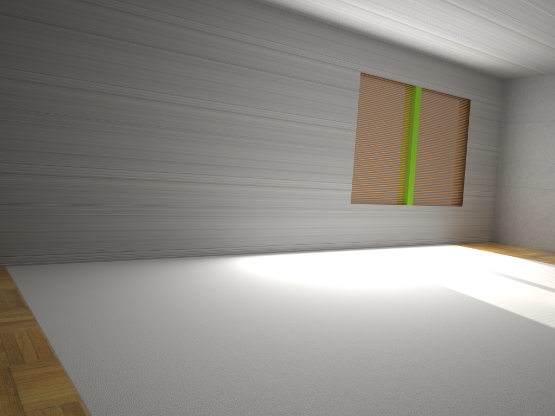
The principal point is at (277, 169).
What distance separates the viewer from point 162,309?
11.7 feet

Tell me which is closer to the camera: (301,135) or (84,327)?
(84,327)

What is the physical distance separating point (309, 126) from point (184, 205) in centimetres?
207

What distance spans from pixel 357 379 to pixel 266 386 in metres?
0.52

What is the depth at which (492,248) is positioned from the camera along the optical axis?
832 cm

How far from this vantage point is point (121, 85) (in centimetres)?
499

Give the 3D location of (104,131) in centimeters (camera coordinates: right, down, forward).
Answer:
(-178, -39, 491)

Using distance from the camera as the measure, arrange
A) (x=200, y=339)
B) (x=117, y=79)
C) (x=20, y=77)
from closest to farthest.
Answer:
(x=200, y=339)
(x=20, y=77)
(x=117, y=79)

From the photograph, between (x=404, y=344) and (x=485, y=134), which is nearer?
(x=404, y=344)

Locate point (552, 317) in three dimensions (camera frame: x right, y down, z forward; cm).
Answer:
(238, 128, 415)

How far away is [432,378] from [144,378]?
1.56 m

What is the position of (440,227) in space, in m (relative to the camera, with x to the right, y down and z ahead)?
(2.82, 1.00, 8.28)

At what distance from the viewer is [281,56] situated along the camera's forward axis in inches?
242

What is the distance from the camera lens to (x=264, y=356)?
2.81 m

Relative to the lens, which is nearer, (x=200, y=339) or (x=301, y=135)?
(x=200, y=339)

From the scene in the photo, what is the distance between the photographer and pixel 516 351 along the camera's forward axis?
3.21 m

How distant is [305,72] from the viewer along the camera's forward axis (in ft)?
21.0

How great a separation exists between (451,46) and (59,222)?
19.4 feet

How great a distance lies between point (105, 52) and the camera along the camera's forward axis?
192 inches

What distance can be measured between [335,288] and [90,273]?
2296mm

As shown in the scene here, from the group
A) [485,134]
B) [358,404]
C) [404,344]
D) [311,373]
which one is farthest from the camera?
[485,134]

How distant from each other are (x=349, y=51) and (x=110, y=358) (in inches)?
212

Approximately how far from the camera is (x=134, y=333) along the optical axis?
119 inches
